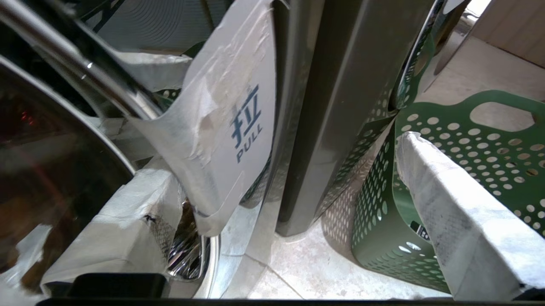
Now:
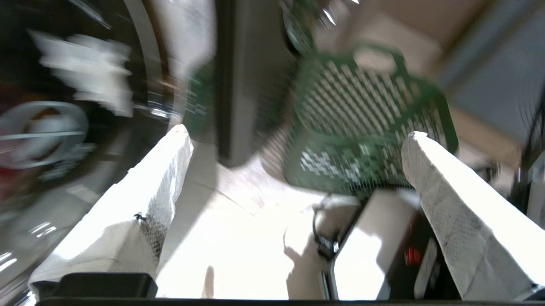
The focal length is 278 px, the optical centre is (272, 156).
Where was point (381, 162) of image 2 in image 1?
hidden
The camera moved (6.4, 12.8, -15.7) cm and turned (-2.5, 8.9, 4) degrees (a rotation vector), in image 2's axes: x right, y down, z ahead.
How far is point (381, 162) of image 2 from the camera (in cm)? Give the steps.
In image 1: hidden, so can't triangulate
Depth by eye ~ 61.9 cm
